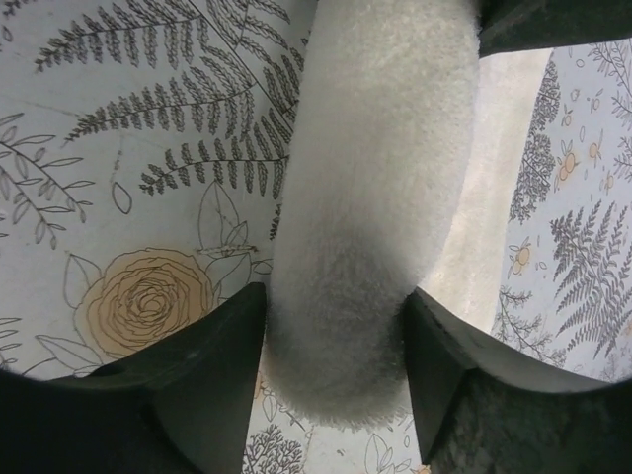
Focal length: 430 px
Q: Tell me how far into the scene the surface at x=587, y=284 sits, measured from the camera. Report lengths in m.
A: 0.278
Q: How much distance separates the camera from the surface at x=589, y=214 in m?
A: 0.259
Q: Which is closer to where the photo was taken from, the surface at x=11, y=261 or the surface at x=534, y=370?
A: surface at x=534, y=370
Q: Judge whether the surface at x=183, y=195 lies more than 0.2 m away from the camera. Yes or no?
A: no
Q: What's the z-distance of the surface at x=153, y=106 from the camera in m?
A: 0.124
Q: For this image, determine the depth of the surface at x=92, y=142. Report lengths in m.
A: 0.118
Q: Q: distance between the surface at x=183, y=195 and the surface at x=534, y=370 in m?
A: 0.106
